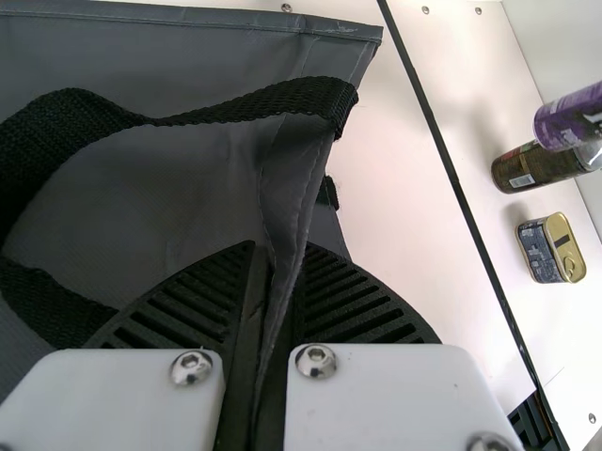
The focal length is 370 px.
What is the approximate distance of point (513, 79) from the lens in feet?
2.150

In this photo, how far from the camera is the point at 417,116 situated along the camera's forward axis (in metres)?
0.523

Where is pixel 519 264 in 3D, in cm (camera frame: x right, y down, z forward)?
(33.2, 6.8, 55.2)

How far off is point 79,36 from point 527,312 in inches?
24.71

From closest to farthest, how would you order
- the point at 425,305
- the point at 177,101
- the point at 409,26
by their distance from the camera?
the point at 177,101, the point at 425,305, the point at 409,26

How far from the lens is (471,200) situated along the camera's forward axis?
53.5 cm

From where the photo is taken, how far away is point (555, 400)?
521 millimetres

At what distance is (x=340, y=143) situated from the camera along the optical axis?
45.2 cm

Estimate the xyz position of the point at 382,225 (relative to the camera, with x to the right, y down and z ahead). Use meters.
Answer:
(0.100, 0.007, 0.452)

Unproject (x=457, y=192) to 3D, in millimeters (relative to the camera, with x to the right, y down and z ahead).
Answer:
(225, -40, 526)

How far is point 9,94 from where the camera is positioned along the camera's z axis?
0.246 metres

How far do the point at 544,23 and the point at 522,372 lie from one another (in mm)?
601

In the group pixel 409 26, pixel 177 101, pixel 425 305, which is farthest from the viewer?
pixel 409 26

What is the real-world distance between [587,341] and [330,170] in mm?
517

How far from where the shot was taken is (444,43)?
0.589 meters

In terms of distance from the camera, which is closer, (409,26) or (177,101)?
(177,101)

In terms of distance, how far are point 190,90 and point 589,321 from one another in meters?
0.696

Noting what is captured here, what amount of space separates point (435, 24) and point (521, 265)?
0.404 metres

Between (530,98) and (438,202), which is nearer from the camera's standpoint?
(438,202)

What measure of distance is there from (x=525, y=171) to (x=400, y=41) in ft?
0.863

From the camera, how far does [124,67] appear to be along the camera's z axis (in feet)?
0.917

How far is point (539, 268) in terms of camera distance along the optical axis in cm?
54.7
